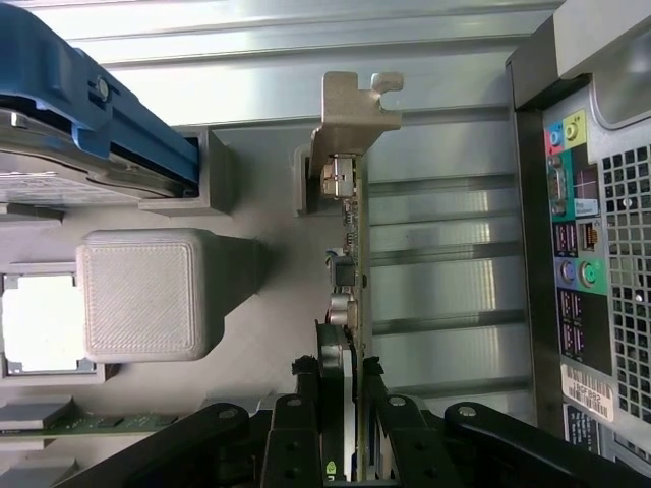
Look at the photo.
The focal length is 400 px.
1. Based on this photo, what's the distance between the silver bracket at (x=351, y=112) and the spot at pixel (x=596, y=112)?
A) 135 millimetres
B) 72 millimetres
A)
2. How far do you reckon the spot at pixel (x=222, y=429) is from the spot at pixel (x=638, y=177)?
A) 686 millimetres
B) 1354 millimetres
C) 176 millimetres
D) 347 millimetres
C)
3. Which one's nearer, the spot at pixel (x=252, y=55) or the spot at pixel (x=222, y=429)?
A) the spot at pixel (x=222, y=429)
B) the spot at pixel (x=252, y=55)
A)
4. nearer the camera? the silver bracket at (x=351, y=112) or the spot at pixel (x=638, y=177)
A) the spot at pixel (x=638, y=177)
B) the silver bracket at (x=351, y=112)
B)
